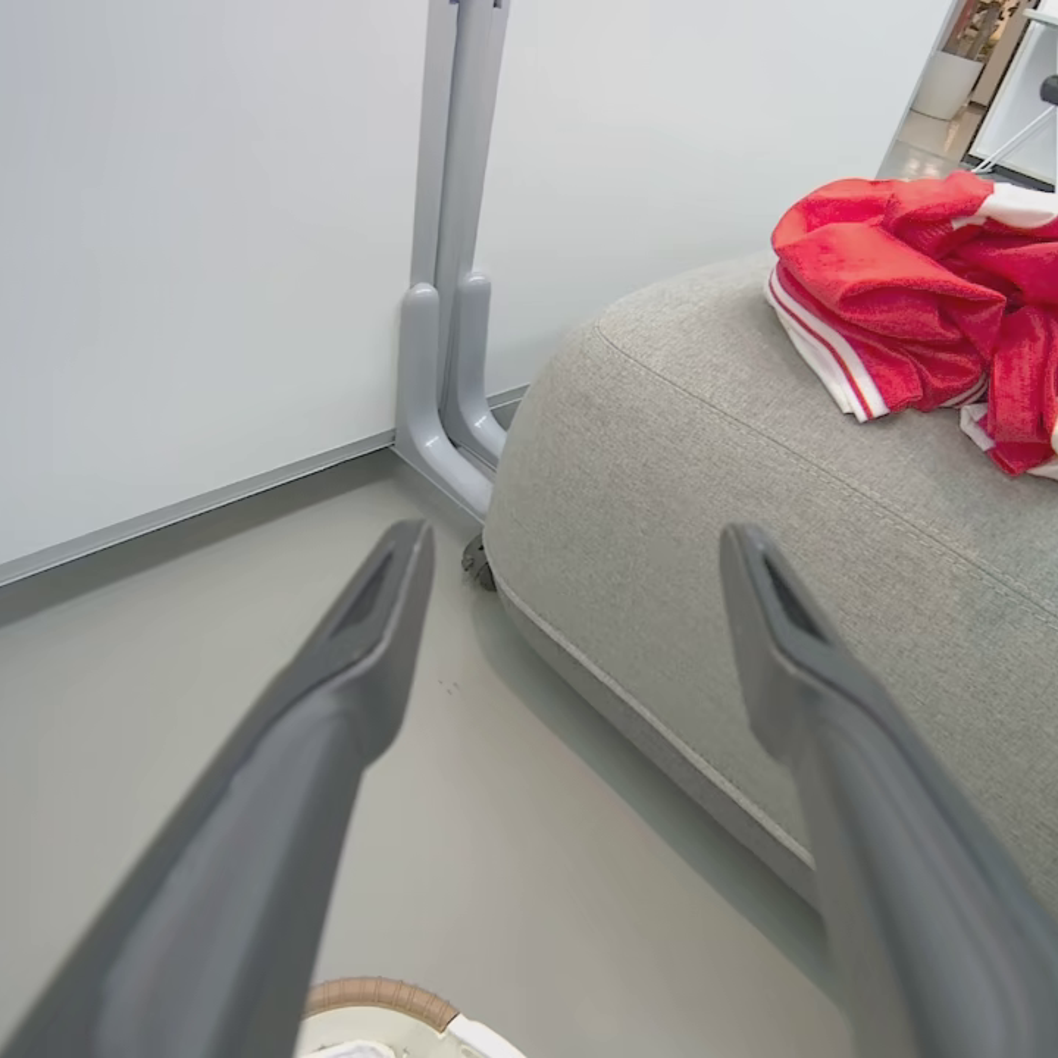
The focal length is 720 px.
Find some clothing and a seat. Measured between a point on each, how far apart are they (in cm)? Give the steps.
Clothing: at (938, 278), depth ≈ 36.0 cm
Seat: at (1013, 619), depth ≈ 33.7 cm
Difference across the image ≈ 17.2 cm
Depth difference = 36.0 − 33.7 = 2.3 cm
Distance = √(difference across the image² + depth difference²) = √(17.2² + 2.3²) = 17.4 cm
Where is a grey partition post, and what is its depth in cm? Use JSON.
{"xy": [447, 294], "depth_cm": 71.4}
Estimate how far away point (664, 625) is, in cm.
45.0
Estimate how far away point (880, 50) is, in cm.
107.8
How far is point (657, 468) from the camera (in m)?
0.431
